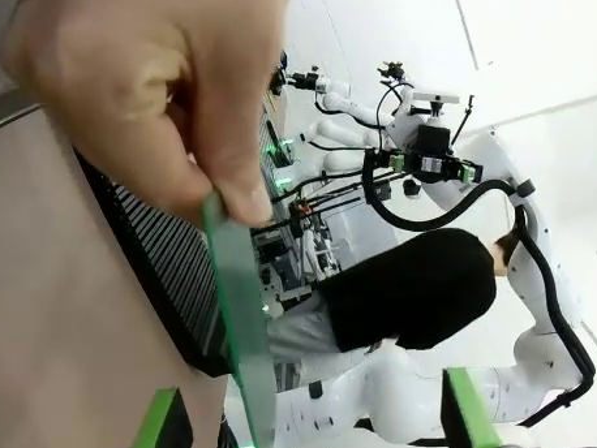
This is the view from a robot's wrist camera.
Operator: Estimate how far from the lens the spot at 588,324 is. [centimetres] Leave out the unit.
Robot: 335.3
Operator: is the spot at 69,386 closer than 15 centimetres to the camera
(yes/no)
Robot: No.
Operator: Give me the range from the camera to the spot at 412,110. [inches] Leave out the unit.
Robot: 29.7
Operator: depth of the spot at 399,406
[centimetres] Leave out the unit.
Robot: 77.3
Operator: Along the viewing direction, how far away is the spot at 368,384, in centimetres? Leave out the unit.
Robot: 83.6
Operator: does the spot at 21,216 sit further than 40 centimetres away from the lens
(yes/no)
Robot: No.
